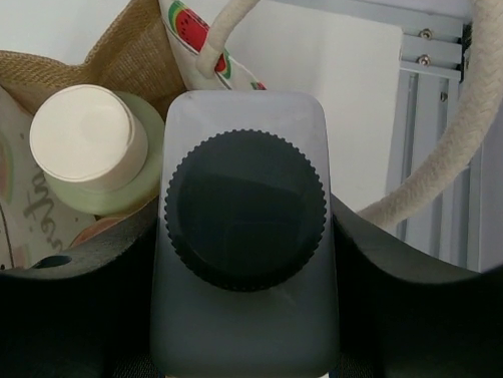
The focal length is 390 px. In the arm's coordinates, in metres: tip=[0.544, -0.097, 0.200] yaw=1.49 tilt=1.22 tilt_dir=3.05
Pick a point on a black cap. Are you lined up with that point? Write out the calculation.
Black cap: pixel (240, 228)
Spot straight below the gripper: (249, 184)
Gap right in the image ≈ -0.003 m
Gap up in the image ≈ -0.022 m
Image right, in the arm's axes = (cos(yaw), sin(yaw)) = (cos(1.49), sin(1.49)) = (0.081, 0.997)
Image up, in the arm's axes = (-sin(yaw), cos(yaw)) = (-0.997, 0.081)
Move = gap right × image right + gap up × image up = -0.003 × (0.081, 0.997) + (-0.022) × (-0.997, 0.081) = (0.022, -0.005) m
Goal = tip + move = (0.544, -0.097) + (0.022, -0.005) = (0.566, -0.102) m
Distance to move = √(0.022² + (-0.005)²) = 0.023 m
Lined up (within 0.02 m)? 0.023 ≥ 0.02, so no
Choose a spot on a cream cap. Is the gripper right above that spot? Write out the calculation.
Cream cap: pixel (88, 137)
Spot straight below the gripper: (249, 184)
Gap right in the image ≈ -0.075 m
Gap up in the image ≈ 0.028 m
Image right, in the arm's axes = (cos(yaw), sin(yaw)) = (cos(1.49), sin(1.49)) = (0.081, 0.997)
Image up, in the arm's axes = (-sin(yaw), cos(yaw)) = (-0.997, 0.081)
Move = gap right × image right + gap up × image up = -0.075 × (0.081, 0.997) + 0.028 × (-0.997, 0.081) = (-0.034, -0.073) m
Goal = tip + move = (0.544, -0.097) + (-0.034, -0.073) = (0.510, -0.170) m
Distance to move = √((-0.034)² + (-0.073)²) = 0.081 m
Lined up (within 0.02 m)? 0.081 ≥ 0.02, so no
